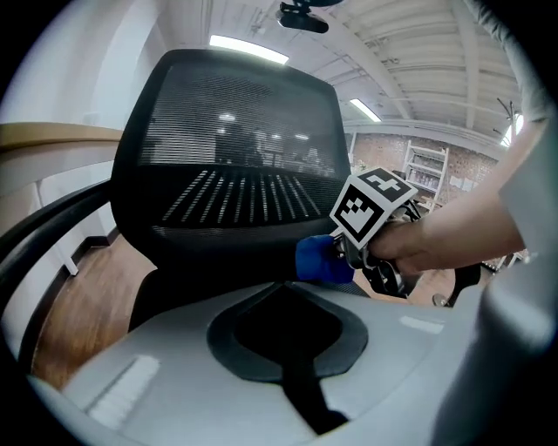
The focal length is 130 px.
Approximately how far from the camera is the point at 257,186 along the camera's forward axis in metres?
0.25

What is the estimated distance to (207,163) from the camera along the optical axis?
0.20 m

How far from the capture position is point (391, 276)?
0.14 meters

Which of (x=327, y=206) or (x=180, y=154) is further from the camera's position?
(x=327, y=206)

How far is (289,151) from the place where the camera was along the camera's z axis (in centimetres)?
25.4

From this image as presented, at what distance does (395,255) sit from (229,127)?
322 mm

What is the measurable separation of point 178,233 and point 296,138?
0.987 ft

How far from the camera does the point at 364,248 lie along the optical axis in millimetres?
145

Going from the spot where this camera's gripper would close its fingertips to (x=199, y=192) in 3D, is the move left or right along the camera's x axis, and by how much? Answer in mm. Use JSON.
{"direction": "left", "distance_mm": 144}

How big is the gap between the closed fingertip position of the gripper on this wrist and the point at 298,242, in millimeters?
226

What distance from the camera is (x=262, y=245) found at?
323 millimetres

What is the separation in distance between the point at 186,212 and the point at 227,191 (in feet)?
0.27

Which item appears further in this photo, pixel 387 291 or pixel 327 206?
pixel 327 206

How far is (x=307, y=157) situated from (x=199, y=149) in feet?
0.70

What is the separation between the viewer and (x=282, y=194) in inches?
10.58

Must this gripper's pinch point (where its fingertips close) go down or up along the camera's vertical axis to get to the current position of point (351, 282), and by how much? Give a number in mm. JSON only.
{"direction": "down", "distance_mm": 104}

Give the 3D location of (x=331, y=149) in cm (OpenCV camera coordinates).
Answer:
(12.5, -17.5, 28.3)

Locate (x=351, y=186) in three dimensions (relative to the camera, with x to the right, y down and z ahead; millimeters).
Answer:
(83, -40, 139)

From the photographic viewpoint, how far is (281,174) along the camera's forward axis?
0.26 meters

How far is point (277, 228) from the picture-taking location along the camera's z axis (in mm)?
302

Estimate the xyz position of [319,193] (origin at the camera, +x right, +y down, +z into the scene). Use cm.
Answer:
(9.0, -6.3, 29.0)

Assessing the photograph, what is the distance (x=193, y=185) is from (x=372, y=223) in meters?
0.26

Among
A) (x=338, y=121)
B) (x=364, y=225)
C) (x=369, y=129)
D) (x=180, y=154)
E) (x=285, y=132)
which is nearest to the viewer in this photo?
(x=364, y=225)

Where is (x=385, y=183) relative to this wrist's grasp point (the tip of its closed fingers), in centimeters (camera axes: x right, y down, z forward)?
(11.3, -9.7, 1.4)

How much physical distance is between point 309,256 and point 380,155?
476.6 cm

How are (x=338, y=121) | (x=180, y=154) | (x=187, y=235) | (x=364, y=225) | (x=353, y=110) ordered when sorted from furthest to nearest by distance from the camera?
(x=353, y=110)
(x=338, y=121)
(x=187, y=235)
(x=180, y=154)
(x=364, y=225)

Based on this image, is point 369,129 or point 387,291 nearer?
point 387,291
